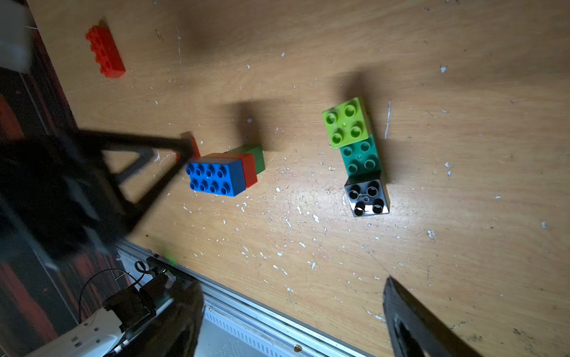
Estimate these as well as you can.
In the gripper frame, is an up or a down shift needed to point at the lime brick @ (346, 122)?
It's up.
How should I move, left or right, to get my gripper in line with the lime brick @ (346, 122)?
For the lime brick @ (346, 122), it's right.
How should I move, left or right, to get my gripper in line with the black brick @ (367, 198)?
For the black brick @ (367, 198), it's right.
